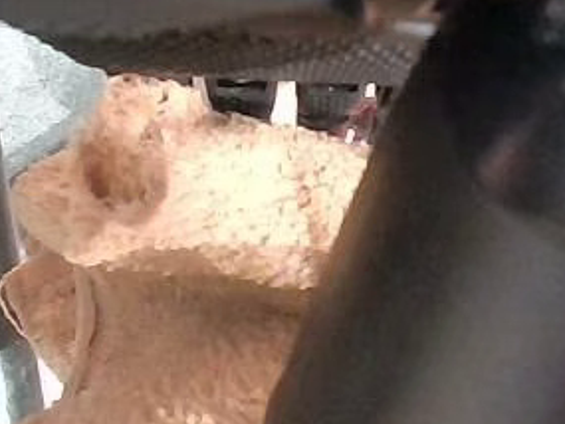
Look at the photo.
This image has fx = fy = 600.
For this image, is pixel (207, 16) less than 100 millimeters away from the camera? yes
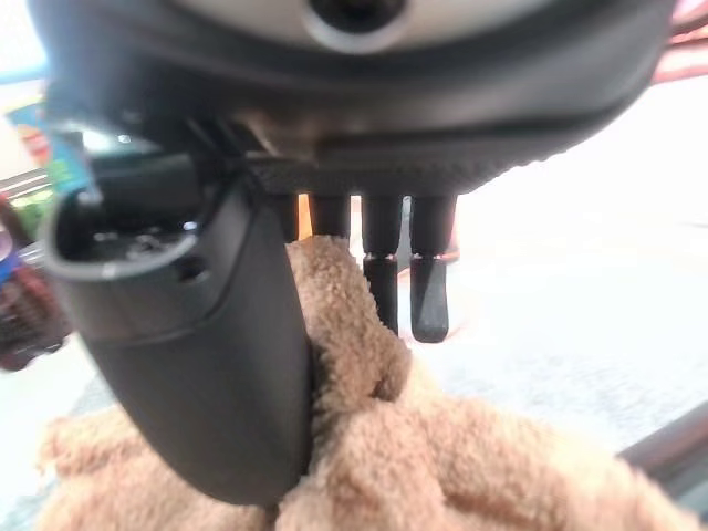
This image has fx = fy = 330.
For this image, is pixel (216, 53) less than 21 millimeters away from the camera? no
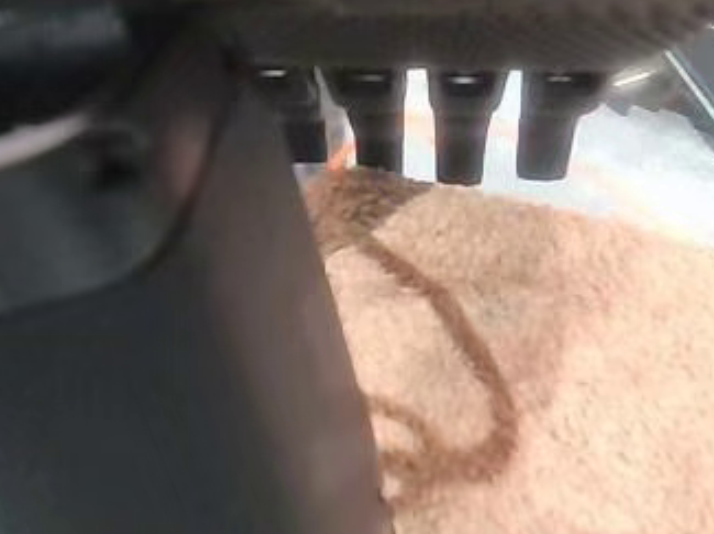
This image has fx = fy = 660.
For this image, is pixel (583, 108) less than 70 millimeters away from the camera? no
